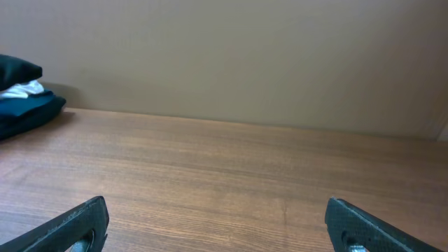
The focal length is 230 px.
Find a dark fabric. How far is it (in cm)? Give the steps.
Position in the image: (39, 115)
Edge pixels: (28, 111), (36, 127)
Apparent span = sqrt((36 - 28)^2 + (127 - 111)^2) = 18 px
Real span ≈ 4.2 cm
Depth = focal length * real span / apparent span = 230 * 4.2 / 18 = 53.7 cm
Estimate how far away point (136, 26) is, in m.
0.555
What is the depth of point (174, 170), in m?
0.428
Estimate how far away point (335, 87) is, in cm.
56.7
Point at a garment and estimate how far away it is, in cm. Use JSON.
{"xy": [21, 90], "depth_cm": 52.2}
